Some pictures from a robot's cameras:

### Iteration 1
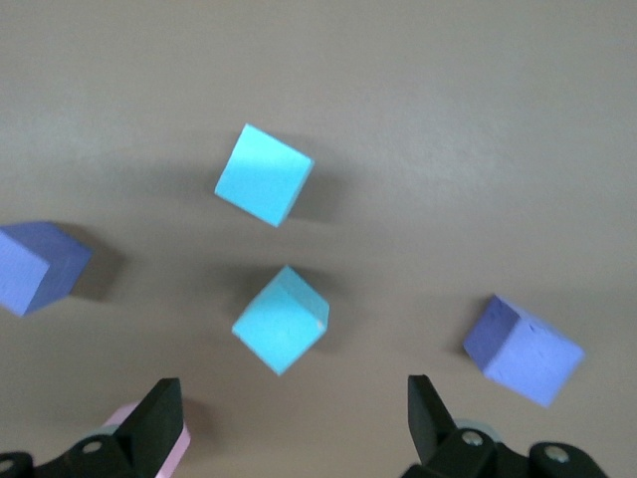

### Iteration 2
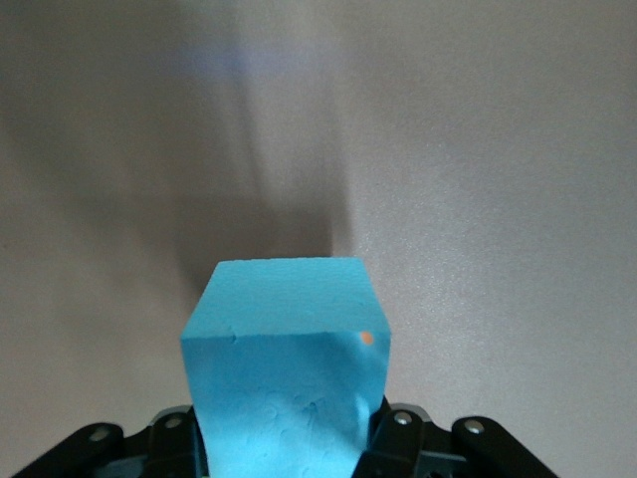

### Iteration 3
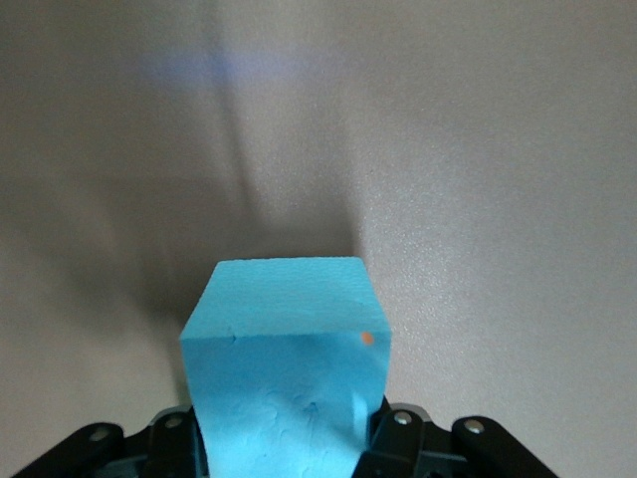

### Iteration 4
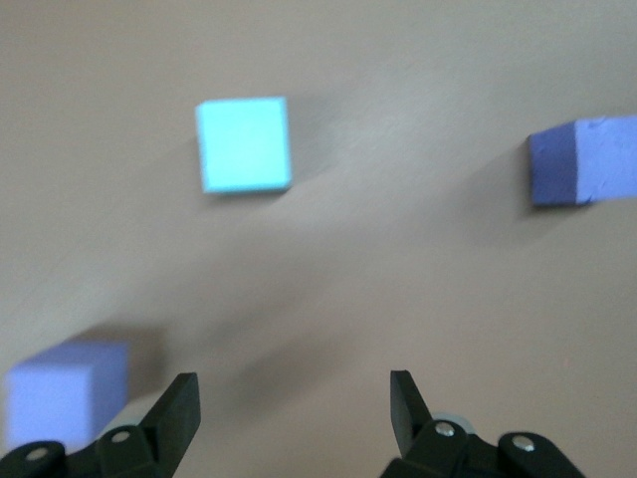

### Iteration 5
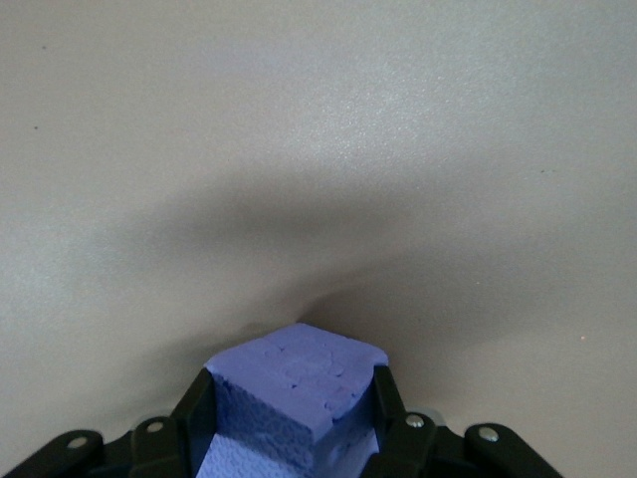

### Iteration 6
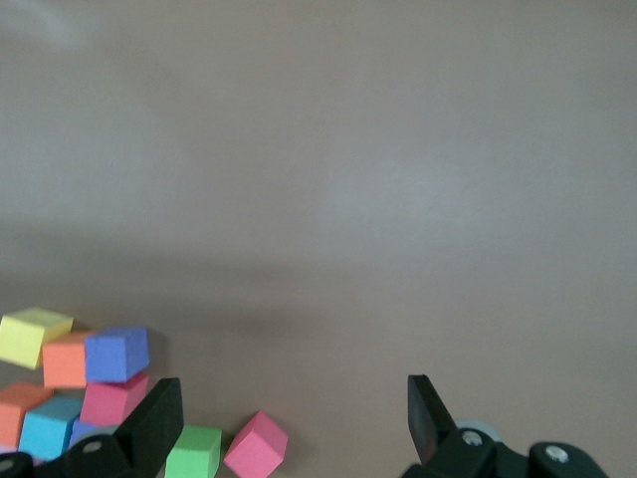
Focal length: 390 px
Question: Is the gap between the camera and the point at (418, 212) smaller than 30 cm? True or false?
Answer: False

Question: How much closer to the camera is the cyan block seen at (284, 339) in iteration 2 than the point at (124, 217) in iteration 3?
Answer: 5 cm

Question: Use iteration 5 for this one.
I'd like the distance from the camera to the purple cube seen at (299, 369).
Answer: 15 cm

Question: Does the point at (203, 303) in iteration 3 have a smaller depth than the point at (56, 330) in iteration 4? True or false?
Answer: True

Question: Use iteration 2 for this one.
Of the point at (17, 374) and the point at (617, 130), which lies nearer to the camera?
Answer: The point at (617, 130)

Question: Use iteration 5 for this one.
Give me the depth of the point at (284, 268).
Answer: 19 cm

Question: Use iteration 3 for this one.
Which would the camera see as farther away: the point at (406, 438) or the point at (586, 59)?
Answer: The point at (586, 59)

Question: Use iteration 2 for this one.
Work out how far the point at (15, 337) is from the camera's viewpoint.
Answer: 21 cm

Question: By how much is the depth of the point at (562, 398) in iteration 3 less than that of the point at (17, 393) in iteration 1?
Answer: 22 cm

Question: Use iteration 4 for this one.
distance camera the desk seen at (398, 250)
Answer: 34 cm

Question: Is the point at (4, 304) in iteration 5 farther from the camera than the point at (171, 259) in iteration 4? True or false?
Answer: False

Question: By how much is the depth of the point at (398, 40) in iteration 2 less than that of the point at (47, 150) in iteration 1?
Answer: 21 cm

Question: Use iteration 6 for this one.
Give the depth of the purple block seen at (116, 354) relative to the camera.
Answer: 52 cm

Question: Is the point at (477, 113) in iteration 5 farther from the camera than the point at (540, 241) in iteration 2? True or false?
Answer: False

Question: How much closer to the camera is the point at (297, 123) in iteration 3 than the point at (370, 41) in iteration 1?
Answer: 19 cm

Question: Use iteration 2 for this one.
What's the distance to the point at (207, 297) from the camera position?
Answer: 13 cm

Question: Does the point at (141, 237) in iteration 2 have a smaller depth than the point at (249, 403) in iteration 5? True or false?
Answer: False

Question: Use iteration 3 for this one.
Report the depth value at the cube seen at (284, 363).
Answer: 11 cm

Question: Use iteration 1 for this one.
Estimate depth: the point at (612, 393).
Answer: 38 cm

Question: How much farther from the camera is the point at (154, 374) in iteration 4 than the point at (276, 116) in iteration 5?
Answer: 17 cm

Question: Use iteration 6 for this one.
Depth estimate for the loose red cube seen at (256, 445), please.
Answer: 52 cm

